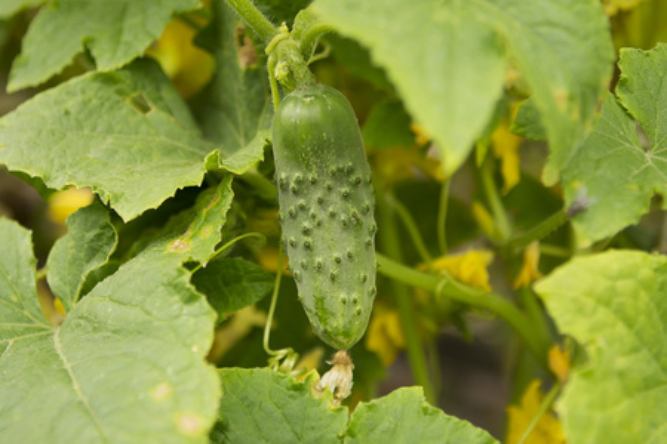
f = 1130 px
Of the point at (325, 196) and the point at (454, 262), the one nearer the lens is the point at (325, 196).
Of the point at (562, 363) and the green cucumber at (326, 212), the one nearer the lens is the green cucumber at (326, 212).
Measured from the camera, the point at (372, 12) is 35.0 centimetres away.
